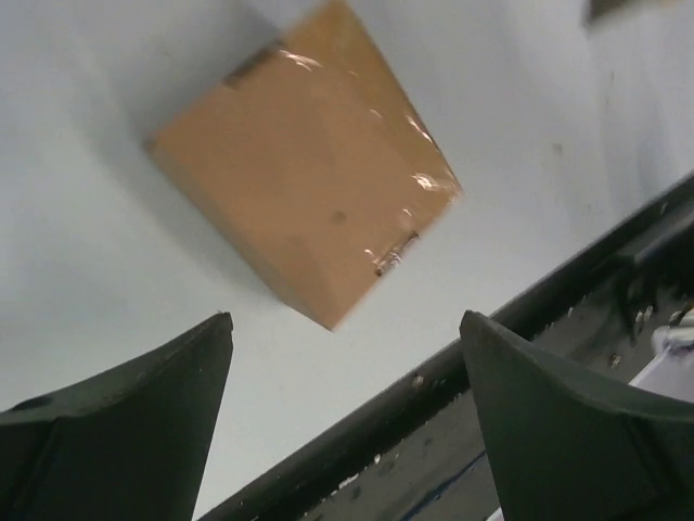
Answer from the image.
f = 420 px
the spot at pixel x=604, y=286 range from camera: 39.1 centimeters
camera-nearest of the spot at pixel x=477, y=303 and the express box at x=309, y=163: the express box at x=309, y=163
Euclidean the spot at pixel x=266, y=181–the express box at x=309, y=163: 2.1 centimeters
